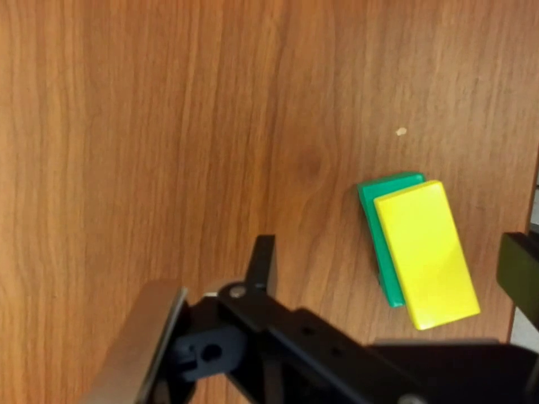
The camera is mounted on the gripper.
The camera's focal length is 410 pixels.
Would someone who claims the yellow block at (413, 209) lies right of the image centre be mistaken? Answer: No
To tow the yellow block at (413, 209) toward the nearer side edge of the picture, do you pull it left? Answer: No
